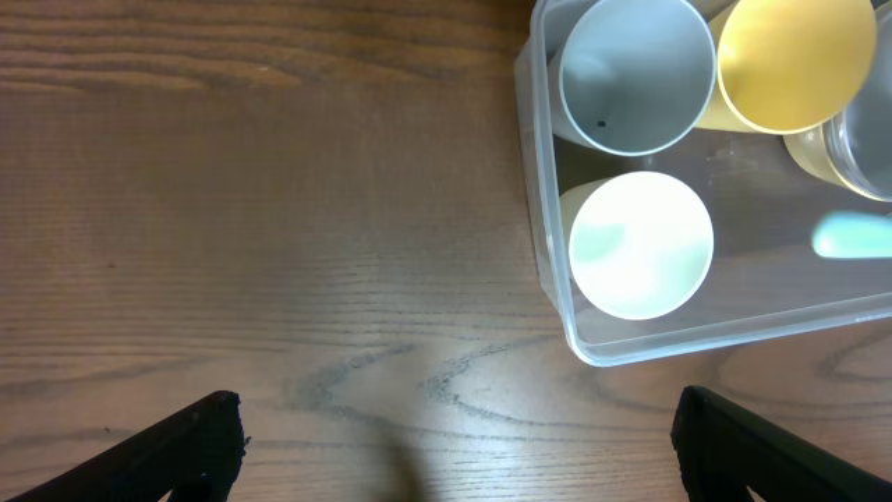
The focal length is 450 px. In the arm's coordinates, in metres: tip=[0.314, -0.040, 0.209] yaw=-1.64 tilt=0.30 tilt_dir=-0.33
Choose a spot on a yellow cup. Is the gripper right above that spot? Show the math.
Yellow cup: at (797, 43)
Spot straight below the gripper: (422, 246)
Gap right in the image ≈ 0.192 m
Gap up in the image ≈ 0.120 m
Image right, in the arm's axes = (cos(yaw), sin(yaw)) = (cos(-1.64), sin(-1.64)) = (-0.069, -0.998)
Image up, in the arm's axes = (-sin(yaw), cos(yaw)) = (0.998, -0.069)
Move = gap right * image right + gap up * image up = 0.192 * (-0.069, -0.998) + 0.120 * (0.998, -0.069) = (0.107, -0.200) m
New position = tip + move = (0.314, -0.040) + (0.107, -0.200) = (0.421, -0.240) m
Length of the move = sqrt(0.107^2 + (-0.200)^2) = 0.227 m
Lined up (within 0.02 m)? 0.227 >= 0.02, so no
